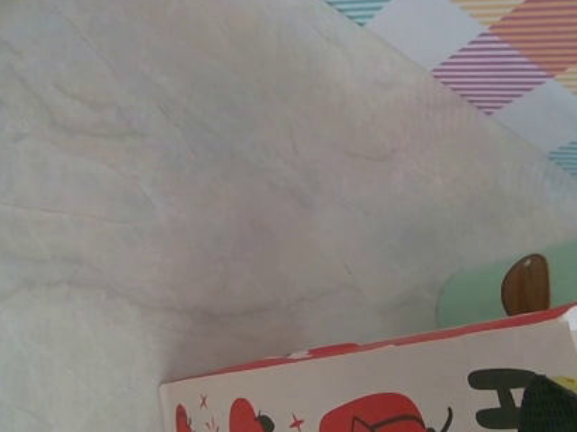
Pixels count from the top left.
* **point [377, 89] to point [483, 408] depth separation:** 39 cm.
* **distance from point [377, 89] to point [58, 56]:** 30 cm.
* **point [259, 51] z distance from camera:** 47 cm.
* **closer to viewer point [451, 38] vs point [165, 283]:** Point [165, 283].
